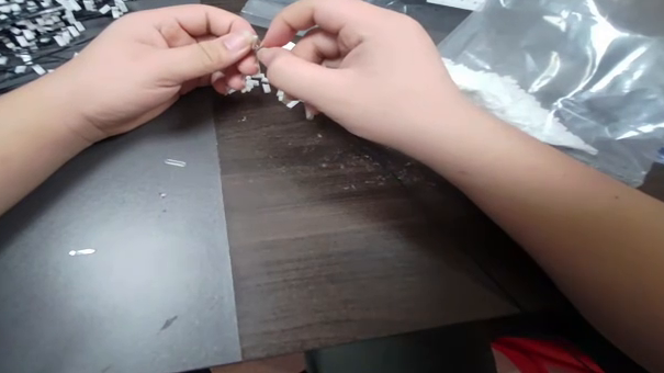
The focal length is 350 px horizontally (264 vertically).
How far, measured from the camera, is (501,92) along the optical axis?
10.96 inches

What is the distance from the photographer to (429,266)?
0.826 feet

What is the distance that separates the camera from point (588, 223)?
0.208 meters

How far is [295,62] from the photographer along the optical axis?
17.3 cm

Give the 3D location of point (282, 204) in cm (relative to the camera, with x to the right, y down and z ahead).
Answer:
(-3.4, 1.5, 23.9)

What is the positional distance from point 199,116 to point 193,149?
3.7 centimetres

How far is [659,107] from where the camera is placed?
0.253m

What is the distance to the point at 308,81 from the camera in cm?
17.0

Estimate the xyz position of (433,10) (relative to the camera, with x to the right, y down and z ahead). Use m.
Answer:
(0.093, -0.209, 0.298)

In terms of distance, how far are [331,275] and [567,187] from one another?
0.143 metres

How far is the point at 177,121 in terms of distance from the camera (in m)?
0.241

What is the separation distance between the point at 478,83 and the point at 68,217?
31.9 cm

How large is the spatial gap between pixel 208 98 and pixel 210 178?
3.40 inches

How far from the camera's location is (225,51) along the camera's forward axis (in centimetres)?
18.4

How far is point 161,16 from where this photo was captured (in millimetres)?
170

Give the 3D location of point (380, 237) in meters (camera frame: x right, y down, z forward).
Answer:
(0.029, 0.041, 0.249)
